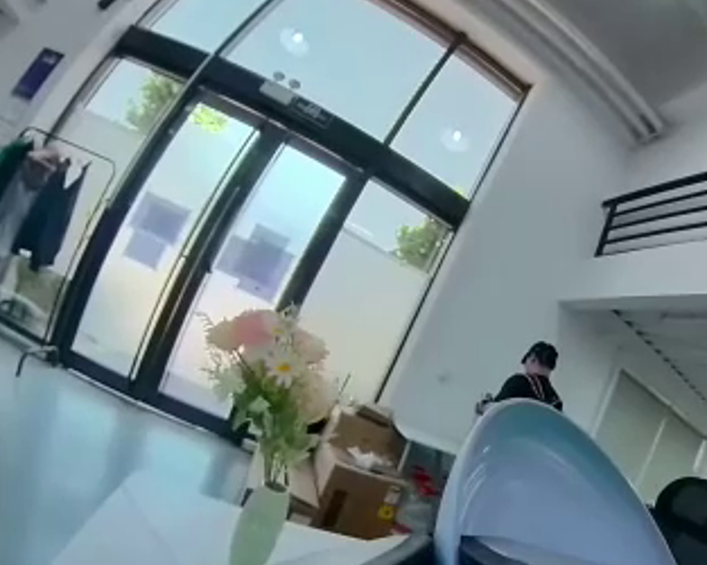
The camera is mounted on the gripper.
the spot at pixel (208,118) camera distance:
2.86 m
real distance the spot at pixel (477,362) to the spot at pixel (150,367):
2.64 m
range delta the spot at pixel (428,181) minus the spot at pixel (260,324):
2.80 m
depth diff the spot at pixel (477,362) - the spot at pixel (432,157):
-0.51 m
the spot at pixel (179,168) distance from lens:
2.77 m
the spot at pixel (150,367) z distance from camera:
2.52 m
